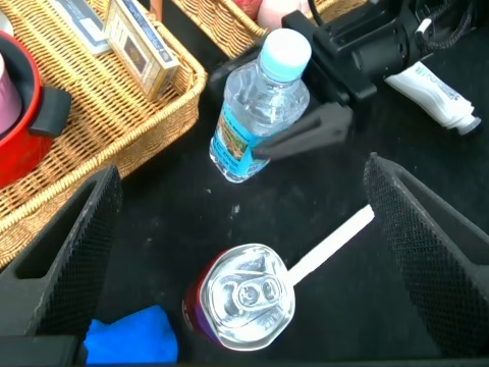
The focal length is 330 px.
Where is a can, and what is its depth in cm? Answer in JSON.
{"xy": [238, 300], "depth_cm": 17.3}
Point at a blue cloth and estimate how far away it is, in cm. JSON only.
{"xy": [137, 341], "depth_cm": 24.9}
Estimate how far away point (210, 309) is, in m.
0.171
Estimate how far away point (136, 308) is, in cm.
29.9
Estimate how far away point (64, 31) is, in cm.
38.8
